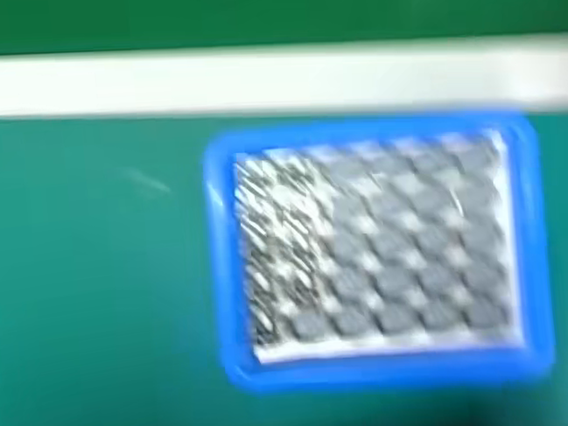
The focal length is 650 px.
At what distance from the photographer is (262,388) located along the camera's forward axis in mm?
445

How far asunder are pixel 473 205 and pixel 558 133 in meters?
0.072

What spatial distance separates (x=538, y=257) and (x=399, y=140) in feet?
0.391

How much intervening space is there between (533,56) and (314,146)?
215mm

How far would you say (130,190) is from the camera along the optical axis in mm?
610

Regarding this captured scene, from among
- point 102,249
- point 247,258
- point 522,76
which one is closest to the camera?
point 247,258

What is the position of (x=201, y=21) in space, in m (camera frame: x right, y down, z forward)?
(-0.077, -0.182, 0.615)

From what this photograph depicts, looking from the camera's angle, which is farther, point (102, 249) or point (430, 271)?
point (102, 249)

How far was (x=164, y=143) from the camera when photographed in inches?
24.37

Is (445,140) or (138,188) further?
(138,188)

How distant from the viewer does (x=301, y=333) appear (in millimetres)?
457

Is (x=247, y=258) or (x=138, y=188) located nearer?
(x=247, y=258)

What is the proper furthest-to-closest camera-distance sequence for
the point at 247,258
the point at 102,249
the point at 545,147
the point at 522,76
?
the point at 102,249 > the point at 522,76 > the point at 247,258 > the point at 545,147

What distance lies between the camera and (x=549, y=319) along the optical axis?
41.6cm

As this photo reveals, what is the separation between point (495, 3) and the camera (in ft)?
1.794

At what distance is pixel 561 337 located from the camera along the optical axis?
1.349ft

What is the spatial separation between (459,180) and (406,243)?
5.6cm

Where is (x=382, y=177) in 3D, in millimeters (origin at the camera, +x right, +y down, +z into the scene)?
(67, -25, 442)

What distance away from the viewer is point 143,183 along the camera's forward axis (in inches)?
24.16

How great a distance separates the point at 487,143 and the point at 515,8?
17.8 centimetres

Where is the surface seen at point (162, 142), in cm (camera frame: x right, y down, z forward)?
(-11.3, -6.7, 61.8)

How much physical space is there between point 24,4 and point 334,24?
27.2 cm

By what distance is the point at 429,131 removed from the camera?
44.3cm
